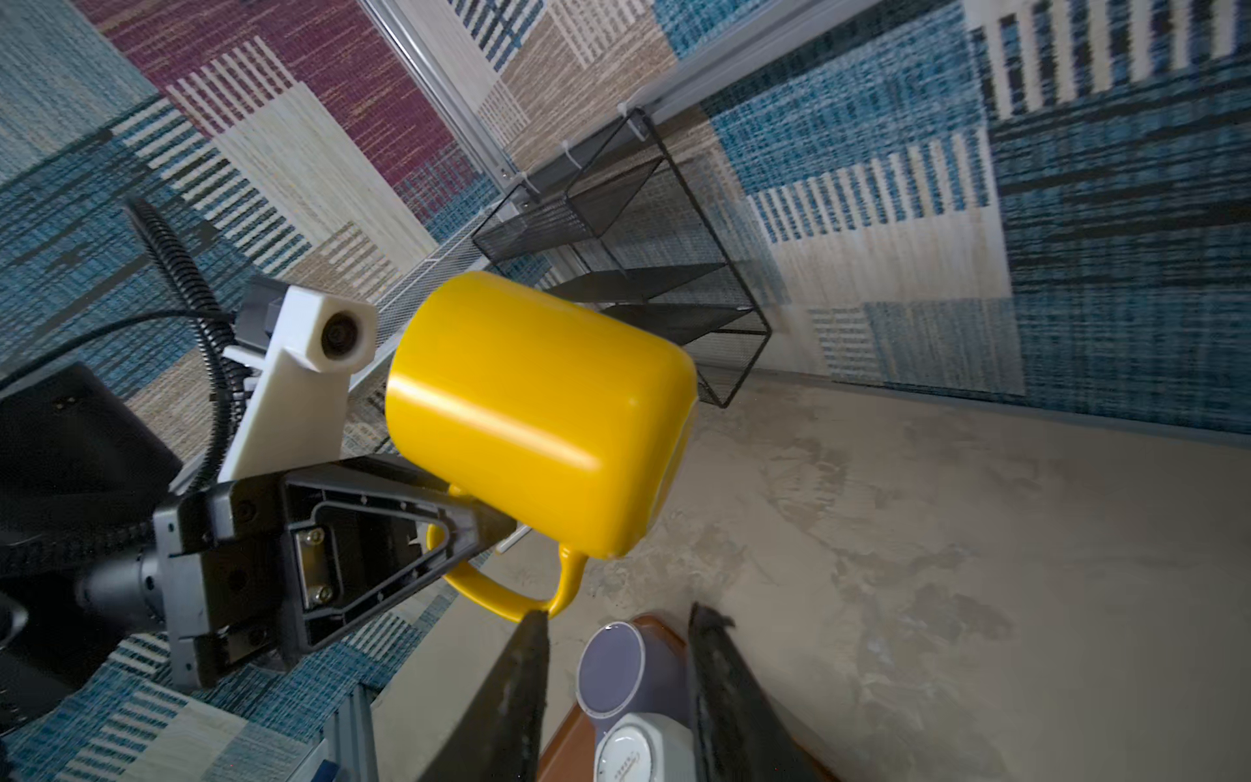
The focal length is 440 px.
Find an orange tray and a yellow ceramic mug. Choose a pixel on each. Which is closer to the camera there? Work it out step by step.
Orange tray: pixel (575, 742), depth ~ 44.6 cm
Yellow ceramic mug: pixel (541, 403), depth ~ 13.8 cm
Depths: 13.8 < 44.6
Closer to the camera: yellow ceramic mug
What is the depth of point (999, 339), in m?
0.408
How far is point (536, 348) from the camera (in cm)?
14.3
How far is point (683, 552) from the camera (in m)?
0.528
